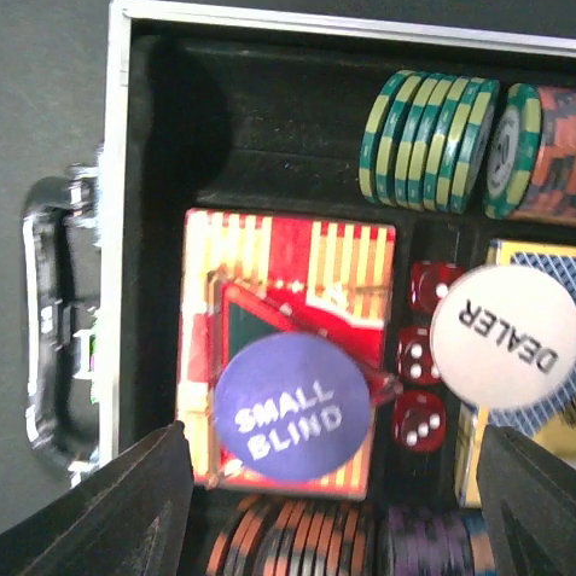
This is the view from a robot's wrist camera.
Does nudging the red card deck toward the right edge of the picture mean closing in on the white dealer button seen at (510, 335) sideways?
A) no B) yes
B

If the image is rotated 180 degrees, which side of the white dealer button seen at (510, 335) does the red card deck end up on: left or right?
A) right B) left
A

